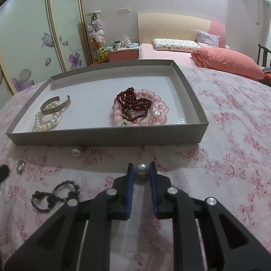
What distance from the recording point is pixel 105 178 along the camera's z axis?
4.96 inches

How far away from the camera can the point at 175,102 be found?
193mm

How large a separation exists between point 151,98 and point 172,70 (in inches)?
4.69

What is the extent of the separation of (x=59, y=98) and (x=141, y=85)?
183 millimetres

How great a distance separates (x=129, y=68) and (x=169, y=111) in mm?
159

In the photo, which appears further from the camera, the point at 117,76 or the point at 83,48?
the point at 83,48

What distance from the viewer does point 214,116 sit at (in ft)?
0.55

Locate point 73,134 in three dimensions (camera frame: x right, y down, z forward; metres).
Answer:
(-0.070, -0.001, 0.132)

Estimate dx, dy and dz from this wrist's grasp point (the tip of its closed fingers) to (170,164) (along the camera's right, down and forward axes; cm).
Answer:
(2.9, -0.6, 0.0)

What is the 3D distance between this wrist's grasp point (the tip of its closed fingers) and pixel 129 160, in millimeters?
19

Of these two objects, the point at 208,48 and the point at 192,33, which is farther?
the point at 192,33

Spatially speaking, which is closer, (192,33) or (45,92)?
(45,92)

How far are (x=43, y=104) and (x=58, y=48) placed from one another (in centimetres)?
144.8

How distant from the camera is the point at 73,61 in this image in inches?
55.84

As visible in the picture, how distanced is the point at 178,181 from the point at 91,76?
287 mm

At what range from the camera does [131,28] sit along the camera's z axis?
59.03 inches

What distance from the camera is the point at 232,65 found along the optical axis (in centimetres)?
73.3

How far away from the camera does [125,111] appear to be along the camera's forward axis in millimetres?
172

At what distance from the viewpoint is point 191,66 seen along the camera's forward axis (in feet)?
3.39

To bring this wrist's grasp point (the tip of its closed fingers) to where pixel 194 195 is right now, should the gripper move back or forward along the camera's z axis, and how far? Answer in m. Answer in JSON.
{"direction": "back", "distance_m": 0.024}

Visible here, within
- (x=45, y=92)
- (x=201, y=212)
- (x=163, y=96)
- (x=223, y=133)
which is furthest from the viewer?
(x=45, y=92)

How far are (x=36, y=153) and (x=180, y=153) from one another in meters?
0.21

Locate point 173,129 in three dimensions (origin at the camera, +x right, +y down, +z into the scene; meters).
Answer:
(0.037, -0.006, 0.122)

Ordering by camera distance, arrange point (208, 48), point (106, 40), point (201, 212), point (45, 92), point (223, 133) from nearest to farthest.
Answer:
1. point (201, 212)
2. point (223, 133)
3. point (45, 92)
4. point (208, 48)
5. point (106, 40)

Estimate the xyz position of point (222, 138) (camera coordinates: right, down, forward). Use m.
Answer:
(0.115, 0.004, 0.142)

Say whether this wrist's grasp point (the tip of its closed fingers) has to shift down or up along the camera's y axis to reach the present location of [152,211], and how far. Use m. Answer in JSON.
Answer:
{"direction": "down", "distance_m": 0.031}

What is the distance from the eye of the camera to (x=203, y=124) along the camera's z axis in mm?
115
